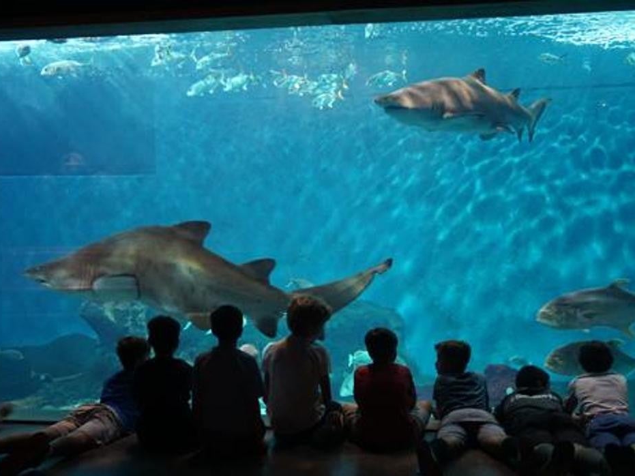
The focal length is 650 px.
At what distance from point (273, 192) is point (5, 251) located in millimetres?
11422

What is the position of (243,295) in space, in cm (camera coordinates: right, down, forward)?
(-49, 38, 439)

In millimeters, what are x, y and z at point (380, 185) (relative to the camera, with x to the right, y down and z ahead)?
(2602, -2136, 26604)

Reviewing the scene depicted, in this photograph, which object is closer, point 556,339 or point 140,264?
point 140,264

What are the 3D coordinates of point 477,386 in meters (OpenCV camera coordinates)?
(0.94, 0.88, 3.81)

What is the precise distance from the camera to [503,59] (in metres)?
24.1

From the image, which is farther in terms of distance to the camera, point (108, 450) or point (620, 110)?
point (620, 110)

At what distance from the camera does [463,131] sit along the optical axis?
6.00m

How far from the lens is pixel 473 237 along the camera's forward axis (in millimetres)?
21647

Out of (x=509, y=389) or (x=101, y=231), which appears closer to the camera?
(x=509, y=389)

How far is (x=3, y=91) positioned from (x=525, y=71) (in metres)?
20.4

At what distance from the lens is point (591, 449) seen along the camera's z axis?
2.97m

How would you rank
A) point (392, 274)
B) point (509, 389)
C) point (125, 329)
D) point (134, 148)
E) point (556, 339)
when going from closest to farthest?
point (509, 389) → point (125, 329) → point (556, 339) → point (392, 274) → point (134, 148)

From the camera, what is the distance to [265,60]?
2515cm

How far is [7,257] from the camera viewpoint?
2604 cm

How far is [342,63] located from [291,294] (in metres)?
20.9

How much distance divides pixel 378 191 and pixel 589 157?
8.50 meters

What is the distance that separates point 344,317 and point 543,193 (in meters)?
8.98

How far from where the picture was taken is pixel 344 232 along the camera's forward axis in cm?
2804

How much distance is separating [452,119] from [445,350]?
2298 millimetres

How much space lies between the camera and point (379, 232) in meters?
26.2

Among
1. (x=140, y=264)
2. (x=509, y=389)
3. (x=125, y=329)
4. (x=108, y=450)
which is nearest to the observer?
(x=108, y=450)

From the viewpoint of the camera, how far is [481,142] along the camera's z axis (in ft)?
72.2
